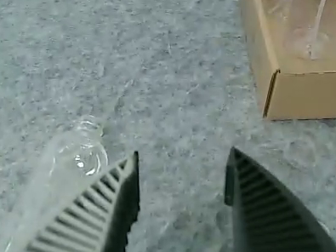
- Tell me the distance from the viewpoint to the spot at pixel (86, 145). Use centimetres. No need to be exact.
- About 31 centimetres.
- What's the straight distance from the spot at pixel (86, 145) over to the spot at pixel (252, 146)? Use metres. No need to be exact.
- Around 0.13 metres, point to point.
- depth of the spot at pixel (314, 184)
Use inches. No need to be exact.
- 11 inches.
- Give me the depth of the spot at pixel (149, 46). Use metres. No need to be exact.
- Maybe 0.38 metres.
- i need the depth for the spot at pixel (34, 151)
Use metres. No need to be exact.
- I'd say 0.31 metres.
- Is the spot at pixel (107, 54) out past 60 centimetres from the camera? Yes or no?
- no
